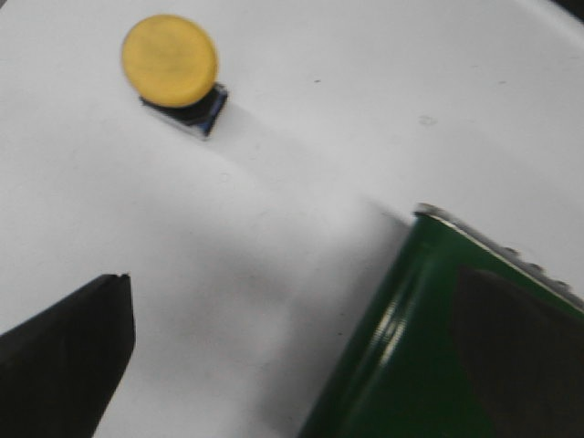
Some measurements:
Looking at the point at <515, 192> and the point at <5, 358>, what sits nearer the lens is the point at <5, 358>.
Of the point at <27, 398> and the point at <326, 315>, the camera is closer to the point at <27, 398>.
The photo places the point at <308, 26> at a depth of 27 cm.
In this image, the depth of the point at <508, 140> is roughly 28 cm.
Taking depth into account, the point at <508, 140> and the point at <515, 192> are 3 cm apart.
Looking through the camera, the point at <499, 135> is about 28 cm away.
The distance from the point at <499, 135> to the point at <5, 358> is 28 cm.
